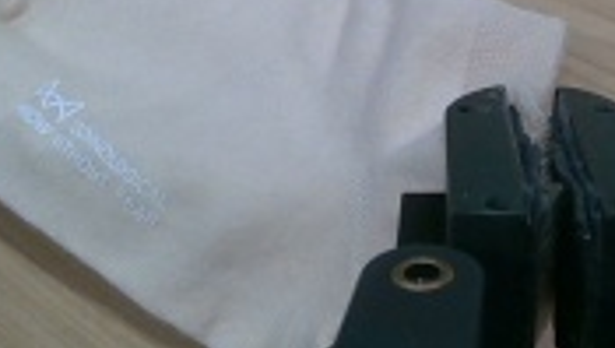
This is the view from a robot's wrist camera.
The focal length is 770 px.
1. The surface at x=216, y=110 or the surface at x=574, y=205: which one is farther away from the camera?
The surface at x=216, y=110.
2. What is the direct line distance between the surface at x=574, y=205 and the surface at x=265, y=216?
2.4 in.
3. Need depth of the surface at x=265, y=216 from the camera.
5.2 in.
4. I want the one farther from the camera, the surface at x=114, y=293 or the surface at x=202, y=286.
The surface at x=114, y=293.
